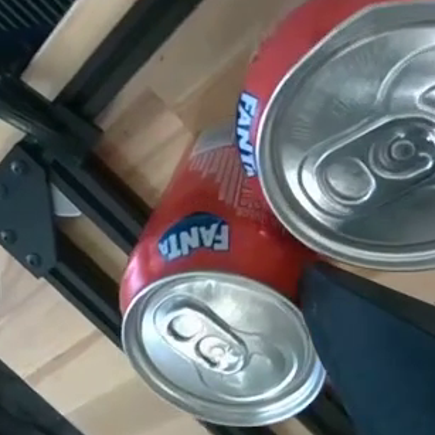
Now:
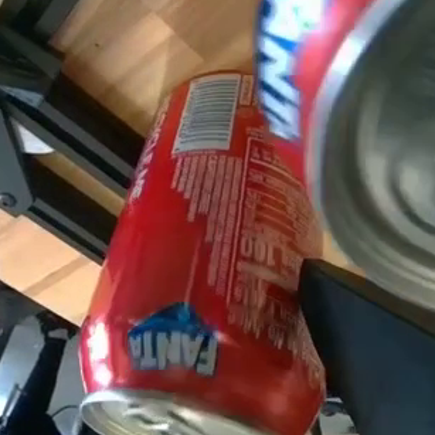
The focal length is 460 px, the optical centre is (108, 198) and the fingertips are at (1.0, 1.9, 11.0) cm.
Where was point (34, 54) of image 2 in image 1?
[81, 128]
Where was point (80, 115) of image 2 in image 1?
[106, 185]
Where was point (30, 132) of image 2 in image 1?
[65, 196]
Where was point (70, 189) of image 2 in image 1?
[86, 259]
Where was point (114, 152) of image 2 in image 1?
[131, 216]
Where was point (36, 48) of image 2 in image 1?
[83, 123]
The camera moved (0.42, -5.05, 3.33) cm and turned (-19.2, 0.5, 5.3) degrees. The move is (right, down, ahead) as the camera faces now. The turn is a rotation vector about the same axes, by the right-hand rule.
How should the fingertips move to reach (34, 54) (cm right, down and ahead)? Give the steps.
In image 1: (81, 128)
Lens distortion: small
With the camera's turn undone = (81, 128) rotated by (19.2, -0.5, -5.3) degrees = (59, -41)
Disparity in y = -41 - 54 = -95 px
Pixels from centre = -41 - 198 = -239 px
Depth = (focal length * move down - pixels from centre * move ahead) / disparity = (460 * (-5.05) - (-239) * 3.33) / (-95) = (-2323 - (-795.87)) / (-95) = -1527.13 / (-95) = 16.1 cm
Right of the camera = (x - centre x) * depth / focal length = (34 - 108) * 16.1 / 460 = -2.6 cm
Down from the camera = (y - centre y) * depth / focal length = (54 - 198) * 16.1 / 460 = -5.0 cm
From the fingertips = (right, down, depth) - fingertips = (-2.6, -5.0, 16.1) - (1.0, 1.9, 11.0) = (-3.6, -6.9, 5.1) cm
Would closing now pinch that exact spot? no
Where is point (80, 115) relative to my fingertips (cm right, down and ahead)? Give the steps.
In image 1: (106, 185)
Lens distortion: small
With the camera's turn undone = (106, 185) rotated by (19.2, -0.5, -5.3) degrees = (93, 24)
Disparity in y = 24 - 115 = -91 px
Pixels from centre = 24 - 198 = -174 px
Depth = (focal length * move down - pixels from centre * move ahead) / disparity = (460 * (-5.05) - (-174) * 3.33) / (-91) = (-2323 - (-579.42)) / (-91) = -1743.58 / (-91) = 19.2 cm
Right of the camera = (x - centre x) * depth / focal length = (80 - 108) * 19.2 / 460 = -1.2 cm
Down from the camera = (y - centre y) * depth / focal length = (115 - 198) * 19.2 / 460 = -3.5 cm
From the fingertips = (right, down, depth) - fingertips = (-1.2, -3.5, 19.2) - (1.0, 1.9, 11.0) = (-2.2, -5.4, 8.2) cm
Would closing now pinch that exact spot? no
